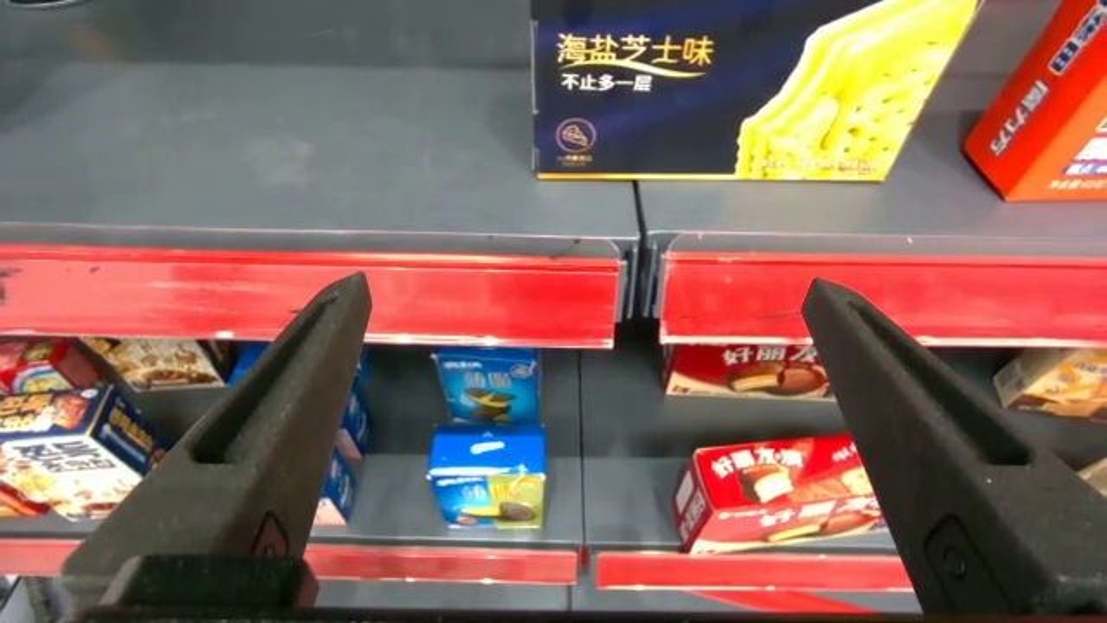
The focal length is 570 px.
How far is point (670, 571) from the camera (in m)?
0.55
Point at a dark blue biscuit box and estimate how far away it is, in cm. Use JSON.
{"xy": [490, 374], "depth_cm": 54.1}
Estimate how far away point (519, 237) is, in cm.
23.1
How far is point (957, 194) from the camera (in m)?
0.24
